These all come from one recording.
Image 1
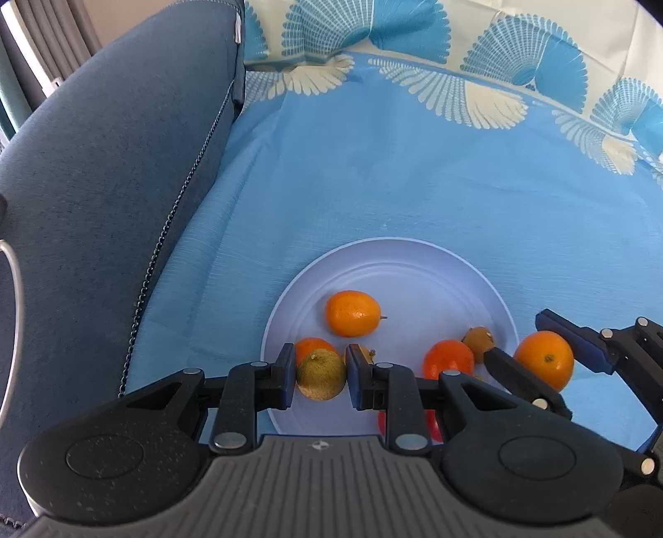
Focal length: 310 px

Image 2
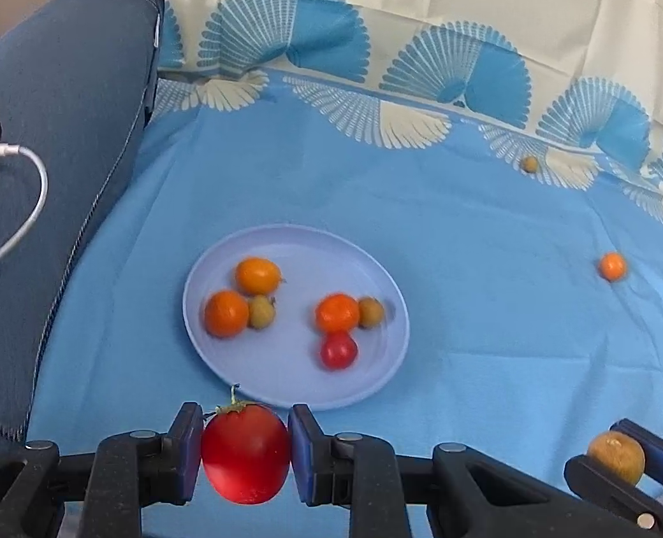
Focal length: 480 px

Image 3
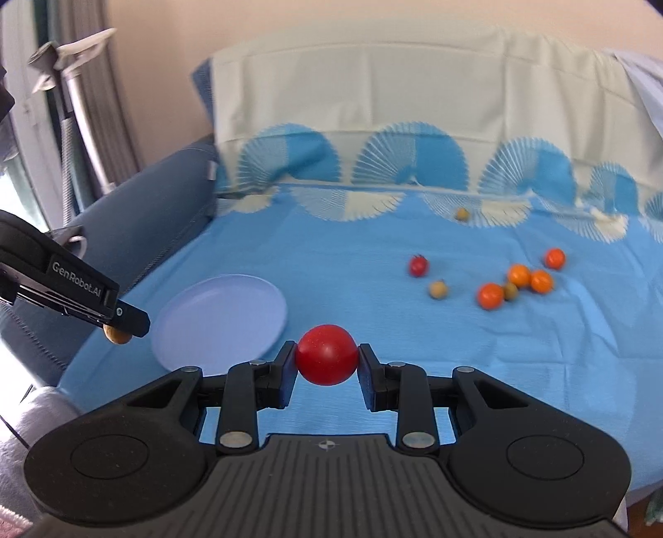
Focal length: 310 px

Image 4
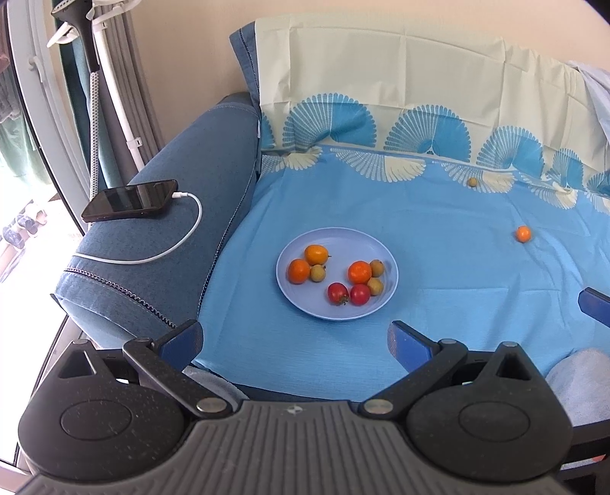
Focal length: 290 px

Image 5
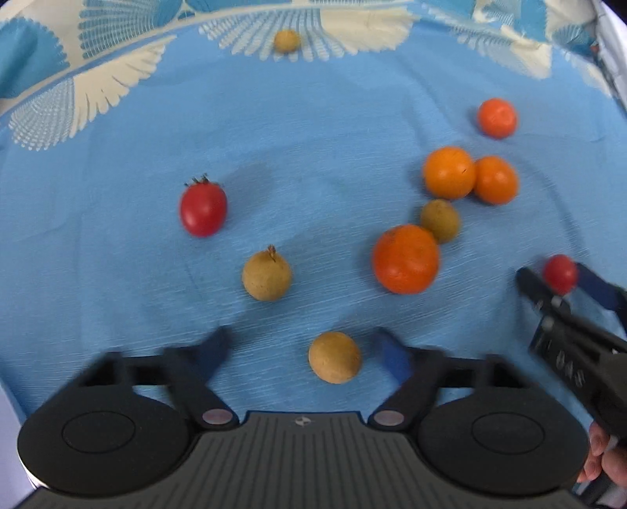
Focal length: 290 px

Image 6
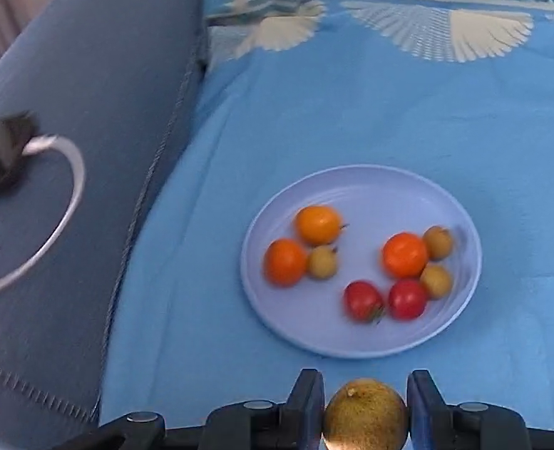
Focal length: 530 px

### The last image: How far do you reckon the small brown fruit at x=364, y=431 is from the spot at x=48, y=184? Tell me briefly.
Estimated: 30.0 centimeters.

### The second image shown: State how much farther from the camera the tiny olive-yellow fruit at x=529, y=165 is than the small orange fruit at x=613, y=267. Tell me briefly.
It's 12.4 centimeters deeper.

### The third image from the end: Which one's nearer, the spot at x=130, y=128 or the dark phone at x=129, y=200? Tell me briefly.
The dark phone at x=129, y=200 is the nearer one.

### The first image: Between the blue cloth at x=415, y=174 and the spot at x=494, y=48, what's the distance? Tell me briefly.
I'd say 29.5 centimeters.

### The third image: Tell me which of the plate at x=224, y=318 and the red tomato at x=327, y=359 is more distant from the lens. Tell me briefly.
The plate sits farther back.

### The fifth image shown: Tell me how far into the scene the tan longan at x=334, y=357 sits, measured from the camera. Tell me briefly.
Estimated at 13.1 centimeters.

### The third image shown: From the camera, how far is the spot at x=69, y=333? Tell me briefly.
It's about 31.0 centimeters away.

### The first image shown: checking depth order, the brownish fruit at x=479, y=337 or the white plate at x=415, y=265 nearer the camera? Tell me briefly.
the brownish fruit

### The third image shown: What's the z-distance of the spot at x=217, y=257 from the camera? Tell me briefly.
About 53.5 centimeters.

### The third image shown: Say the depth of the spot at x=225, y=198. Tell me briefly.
It's about 71.2 centimeters away.

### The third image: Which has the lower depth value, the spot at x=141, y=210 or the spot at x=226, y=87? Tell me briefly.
The spot at x=141, y=210.

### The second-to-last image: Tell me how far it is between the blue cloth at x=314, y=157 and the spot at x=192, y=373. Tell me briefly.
Somewhere around 15.1 centimeters.

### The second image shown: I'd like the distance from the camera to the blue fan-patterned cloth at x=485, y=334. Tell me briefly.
44.1 centimeters or so.

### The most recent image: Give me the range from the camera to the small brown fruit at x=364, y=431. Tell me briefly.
That's 12.6 centimeters.

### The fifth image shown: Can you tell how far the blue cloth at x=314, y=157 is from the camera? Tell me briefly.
18.3 centimeters from the camera.

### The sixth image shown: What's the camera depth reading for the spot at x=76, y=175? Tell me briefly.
I'd say 33.1 centimeters.

